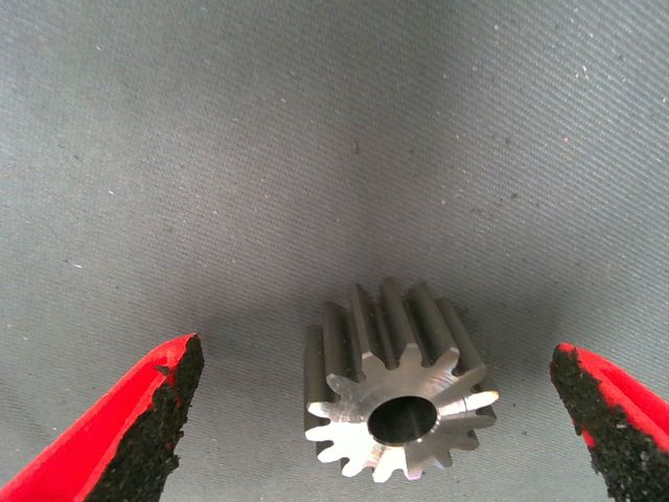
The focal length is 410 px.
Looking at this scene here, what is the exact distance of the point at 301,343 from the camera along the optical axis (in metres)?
0.107

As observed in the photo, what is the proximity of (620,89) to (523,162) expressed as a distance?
0.024 metres

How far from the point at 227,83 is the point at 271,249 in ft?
0.117

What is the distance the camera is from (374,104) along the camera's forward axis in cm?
8.1

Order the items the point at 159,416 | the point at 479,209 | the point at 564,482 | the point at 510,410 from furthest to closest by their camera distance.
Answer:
the point at 564,482 → the point at 510,410 → the point at 479,209 → the point at 159,416

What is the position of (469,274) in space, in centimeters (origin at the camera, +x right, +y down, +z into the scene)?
(3.2, 0.5, 10.3)

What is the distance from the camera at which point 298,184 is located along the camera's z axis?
0.285 ft

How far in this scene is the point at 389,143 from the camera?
0.279ft

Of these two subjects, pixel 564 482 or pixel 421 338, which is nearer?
pixel 421 338

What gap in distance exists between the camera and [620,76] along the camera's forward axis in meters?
0.084

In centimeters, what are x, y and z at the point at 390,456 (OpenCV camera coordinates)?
(1.1, 4.4, 8.9)

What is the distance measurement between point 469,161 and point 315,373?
0.185ft

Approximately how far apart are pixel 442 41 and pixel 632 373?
11.8 cm

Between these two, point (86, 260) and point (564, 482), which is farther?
point (564, 482)

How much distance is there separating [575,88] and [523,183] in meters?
0.022

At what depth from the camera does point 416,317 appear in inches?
3.68

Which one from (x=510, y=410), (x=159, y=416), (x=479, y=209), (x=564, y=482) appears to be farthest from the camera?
(x=564, y=482)

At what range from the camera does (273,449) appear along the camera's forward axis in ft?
0.419

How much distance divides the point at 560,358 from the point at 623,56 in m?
0.064

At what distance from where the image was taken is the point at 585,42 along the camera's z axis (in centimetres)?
8.0

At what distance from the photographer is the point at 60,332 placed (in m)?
0.098

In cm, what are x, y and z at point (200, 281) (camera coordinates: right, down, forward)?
(-3.3, 0.6, 9.5)
